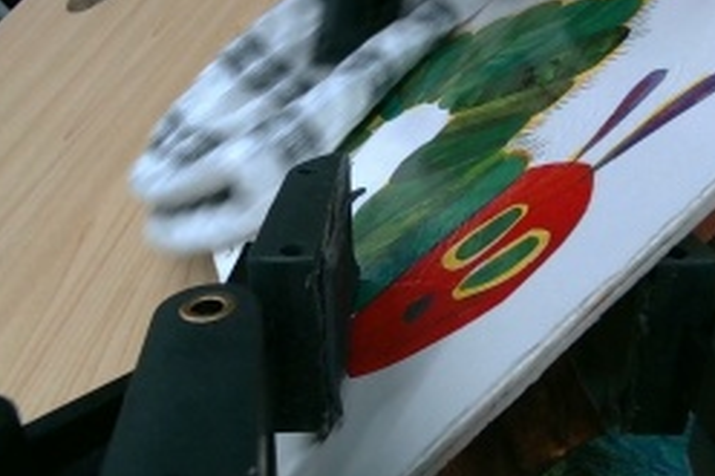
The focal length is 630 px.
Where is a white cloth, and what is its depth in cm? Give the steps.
Position in the image: (269, 108)
Edge pixels: (267, 14), (365, 112)
Apparent size = √((365 - 267)² + (112 - 14)²) = 139 px
True size ≈ 4.3 cm
Distance = focal length × true size / apparent size = 630 × 4.3 / 139 = 19.5 cm
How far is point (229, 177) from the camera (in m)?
0.176
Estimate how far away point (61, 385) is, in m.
0.209
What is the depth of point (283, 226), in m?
0.087
